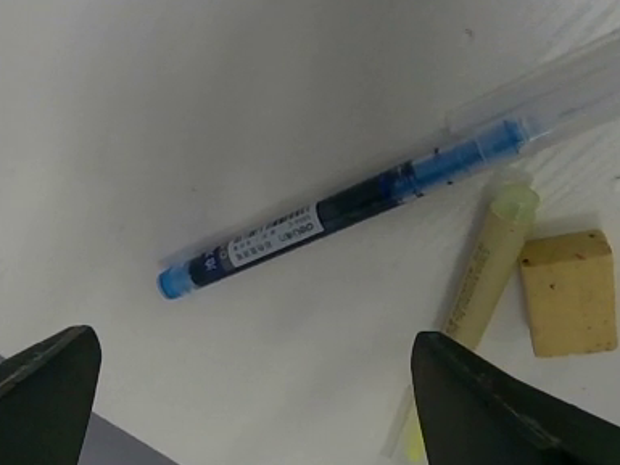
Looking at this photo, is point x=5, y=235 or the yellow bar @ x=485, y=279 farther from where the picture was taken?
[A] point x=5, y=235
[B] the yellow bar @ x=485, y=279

A

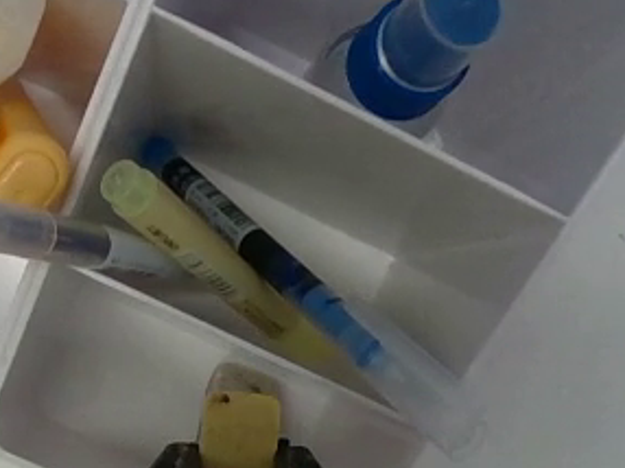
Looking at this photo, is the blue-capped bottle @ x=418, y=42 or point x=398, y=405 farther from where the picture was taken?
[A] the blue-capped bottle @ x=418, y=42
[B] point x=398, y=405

B

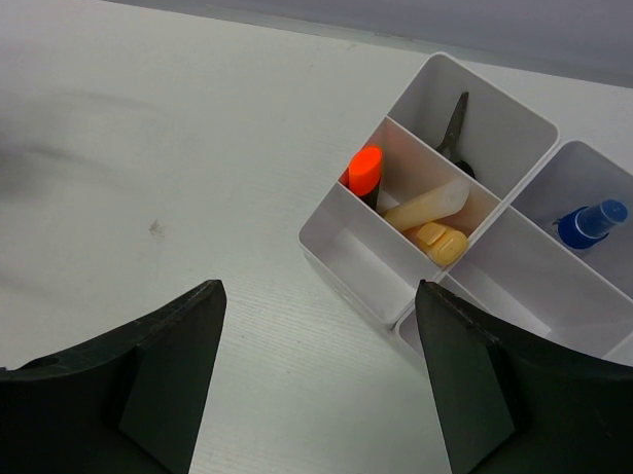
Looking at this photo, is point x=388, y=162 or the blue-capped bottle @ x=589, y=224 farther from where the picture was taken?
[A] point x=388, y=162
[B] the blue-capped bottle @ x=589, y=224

A

